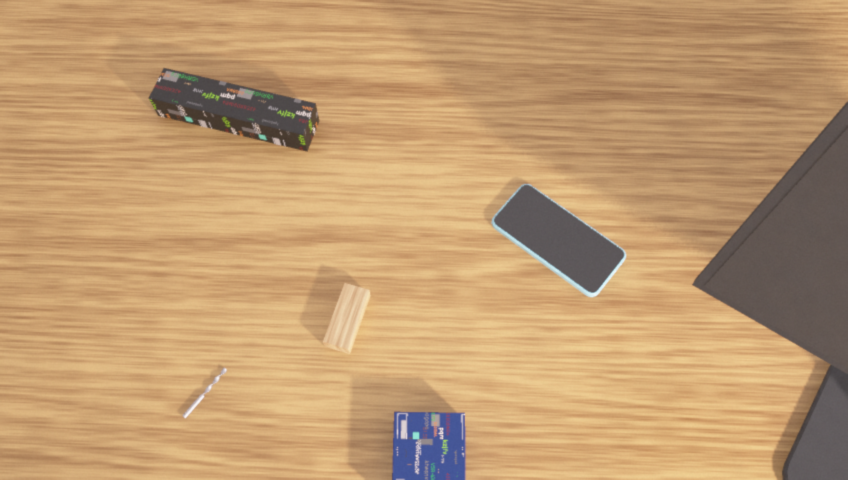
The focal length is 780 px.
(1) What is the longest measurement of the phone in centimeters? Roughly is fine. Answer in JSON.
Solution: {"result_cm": 14}
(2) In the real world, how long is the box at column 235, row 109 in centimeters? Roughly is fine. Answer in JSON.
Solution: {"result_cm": 20}
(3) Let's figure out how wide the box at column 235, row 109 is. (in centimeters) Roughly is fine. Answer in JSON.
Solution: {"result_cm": 6}
